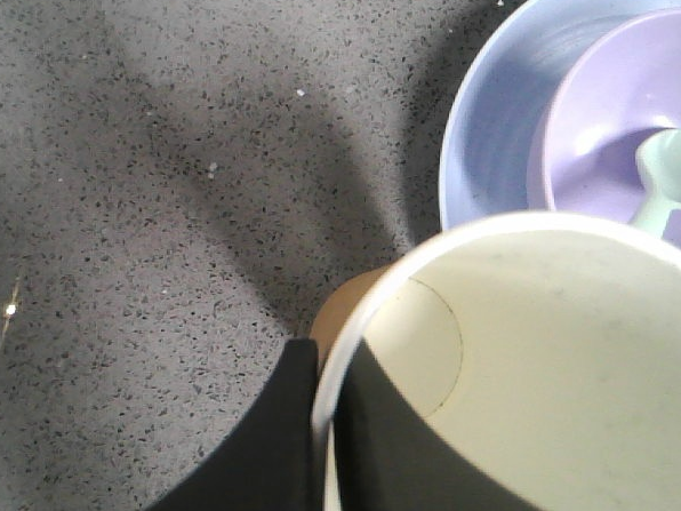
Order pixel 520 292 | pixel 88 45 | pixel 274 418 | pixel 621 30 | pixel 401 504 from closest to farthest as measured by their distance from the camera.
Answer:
pixel 401 504
pixel 274 418
pixel 520 292
pixel 621 30
pixel 88 45

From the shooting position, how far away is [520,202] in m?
0.257

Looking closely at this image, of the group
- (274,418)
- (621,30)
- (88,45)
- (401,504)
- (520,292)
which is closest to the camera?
(401,504)

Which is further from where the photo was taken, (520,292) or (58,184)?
(58,184)

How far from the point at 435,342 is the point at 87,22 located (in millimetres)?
207

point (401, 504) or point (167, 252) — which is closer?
point (401, 504)

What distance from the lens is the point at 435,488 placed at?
68mm

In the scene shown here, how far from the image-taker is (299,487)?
0.068 metres

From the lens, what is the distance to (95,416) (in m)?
0.235

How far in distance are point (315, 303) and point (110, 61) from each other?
0.469 ft

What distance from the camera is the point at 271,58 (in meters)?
0.260

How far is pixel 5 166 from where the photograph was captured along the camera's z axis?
24.0 cm

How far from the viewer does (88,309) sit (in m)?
0.239

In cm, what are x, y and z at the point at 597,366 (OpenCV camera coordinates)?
(5.8, 2.5, 13.3)

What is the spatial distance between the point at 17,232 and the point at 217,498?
0.706ft

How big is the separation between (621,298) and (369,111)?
0.169 m

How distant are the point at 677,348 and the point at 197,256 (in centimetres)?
18.5

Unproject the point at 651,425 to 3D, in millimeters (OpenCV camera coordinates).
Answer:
(64, 35, 121)

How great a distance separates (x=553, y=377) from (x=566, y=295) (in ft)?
0.089

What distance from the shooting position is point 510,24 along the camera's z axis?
240 mm

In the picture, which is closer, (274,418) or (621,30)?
(274,418)

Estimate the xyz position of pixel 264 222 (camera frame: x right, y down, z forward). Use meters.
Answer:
(-0.034, -0.015, 0.252)

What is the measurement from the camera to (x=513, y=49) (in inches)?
9.59
